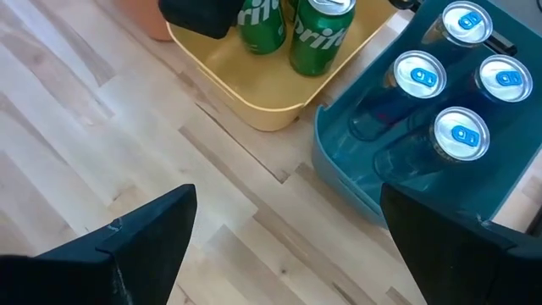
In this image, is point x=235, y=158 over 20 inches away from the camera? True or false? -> False
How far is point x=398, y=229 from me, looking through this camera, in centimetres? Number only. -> 9.6
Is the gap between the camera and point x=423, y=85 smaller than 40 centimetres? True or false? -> True
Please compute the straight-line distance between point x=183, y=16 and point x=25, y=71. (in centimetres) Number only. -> 32.5
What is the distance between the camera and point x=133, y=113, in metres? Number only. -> 0.384
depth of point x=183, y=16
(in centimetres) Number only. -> 22.9
